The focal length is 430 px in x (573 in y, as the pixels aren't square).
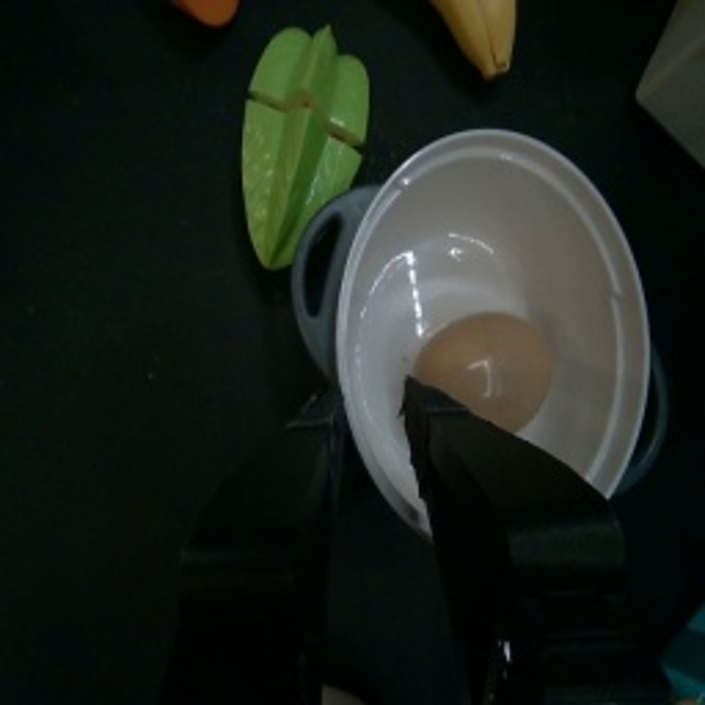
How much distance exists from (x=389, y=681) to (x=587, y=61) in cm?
25.9

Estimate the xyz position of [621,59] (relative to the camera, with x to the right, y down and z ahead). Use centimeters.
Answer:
(14.7, -12.1, 23.7)

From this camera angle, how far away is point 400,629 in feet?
0.640

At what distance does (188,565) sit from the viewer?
0.231ft

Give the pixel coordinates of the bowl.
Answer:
[508, 304]

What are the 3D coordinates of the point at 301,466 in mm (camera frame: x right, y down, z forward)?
(-12, 19, 94)

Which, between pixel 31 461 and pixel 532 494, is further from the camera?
pixel 31 461

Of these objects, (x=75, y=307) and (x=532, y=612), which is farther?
(x=75, y=307)

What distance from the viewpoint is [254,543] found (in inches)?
2.83

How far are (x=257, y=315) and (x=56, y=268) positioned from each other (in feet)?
0.295

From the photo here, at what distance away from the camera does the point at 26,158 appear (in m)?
0.194

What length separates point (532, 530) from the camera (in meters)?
0.072

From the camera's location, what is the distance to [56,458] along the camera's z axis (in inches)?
7.25

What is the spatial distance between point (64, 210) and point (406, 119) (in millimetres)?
164

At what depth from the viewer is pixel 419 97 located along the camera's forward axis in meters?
0.219

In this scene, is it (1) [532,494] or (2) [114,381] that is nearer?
(1) [532,494]

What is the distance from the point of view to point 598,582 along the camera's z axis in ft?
0.234

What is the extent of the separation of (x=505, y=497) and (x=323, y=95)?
0.140m
